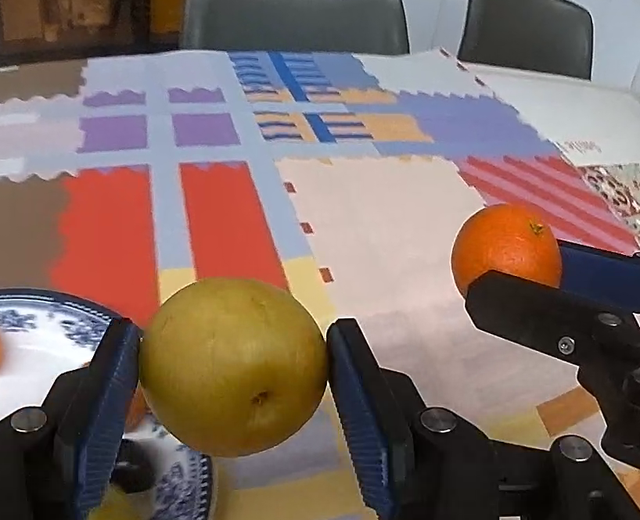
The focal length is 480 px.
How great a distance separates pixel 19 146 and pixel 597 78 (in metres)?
1.95

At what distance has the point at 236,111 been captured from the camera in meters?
0.48

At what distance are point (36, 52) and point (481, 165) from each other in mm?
1140

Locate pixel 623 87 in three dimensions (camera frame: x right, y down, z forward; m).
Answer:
(0.756, -0.378, 0.944)

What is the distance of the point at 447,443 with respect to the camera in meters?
0.08

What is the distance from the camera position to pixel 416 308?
338 millimetres

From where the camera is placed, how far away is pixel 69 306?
0.26 metres

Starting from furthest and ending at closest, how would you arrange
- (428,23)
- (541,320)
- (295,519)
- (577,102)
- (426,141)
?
(428,23) → (577,102) → (426,141) → (295,519) → (541,320)

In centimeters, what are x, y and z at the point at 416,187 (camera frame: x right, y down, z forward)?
(9.2, -6.7, 44.6)

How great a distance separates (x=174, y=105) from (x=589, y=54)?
999mm

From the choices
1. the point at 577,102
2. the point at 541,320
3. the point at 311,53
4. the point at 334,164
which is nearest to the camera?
the point at 541,320

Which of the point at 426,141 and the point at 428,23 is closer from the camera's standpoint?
the point at 426,141

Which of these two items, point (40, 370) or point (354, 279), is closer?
point (40, 370)

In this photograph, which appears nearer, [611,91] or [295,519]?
[295,519]

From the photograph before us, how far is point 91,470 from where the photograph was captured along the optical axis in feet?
0.24

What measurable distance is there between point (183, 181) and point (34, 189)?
0.421 feet

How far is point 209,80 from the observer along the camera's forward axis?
1.730ft

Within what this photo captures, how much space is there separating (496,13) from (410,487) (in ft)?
3.41

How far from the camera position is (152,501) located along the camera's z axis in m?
0.20

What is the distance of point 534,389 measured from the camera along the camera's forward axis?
0.31 meters

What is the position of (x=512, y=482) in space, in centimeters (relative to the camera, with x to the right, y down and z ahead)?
(3.6, 4.0, 7.6)

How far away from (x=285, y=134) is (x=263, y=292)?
376 millimetres

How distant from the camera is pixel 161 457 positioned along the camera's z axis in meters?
0.22
